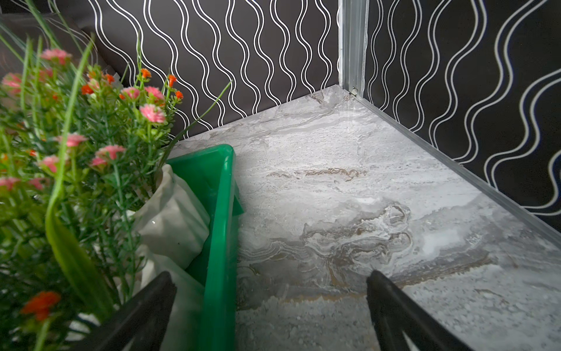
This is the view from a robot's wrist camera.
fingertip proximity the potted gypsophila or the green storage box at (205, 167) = potted gypsophila
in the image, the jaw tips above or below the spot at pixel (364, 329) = above
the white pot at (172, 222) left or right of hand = left
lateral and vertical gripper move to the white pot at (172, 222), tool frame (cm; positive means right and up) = -8.9, -2.5
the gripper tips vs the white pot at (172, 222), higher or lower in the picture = lower
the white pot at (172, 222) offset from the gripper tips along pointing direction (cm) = 7.2
